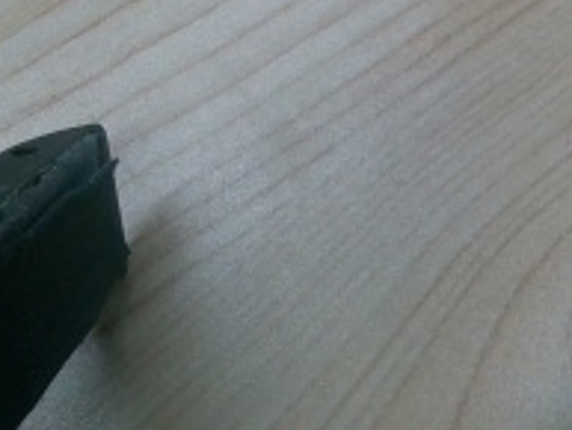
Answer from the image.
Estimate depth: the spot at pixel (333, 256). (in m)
0.097 m, roughly.
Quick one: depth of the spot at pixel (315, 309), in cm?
I'd say 9.5 cm.
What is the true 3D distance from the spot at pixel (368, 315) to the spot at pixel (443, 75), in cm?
roughly 4.1 cm
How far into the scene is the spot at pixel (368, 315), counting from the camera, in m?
Depth: 0.093 m.
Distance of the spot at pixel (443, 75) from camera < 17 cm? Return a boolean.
true
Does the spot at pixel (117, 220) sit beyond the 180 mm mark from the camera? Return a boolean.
false
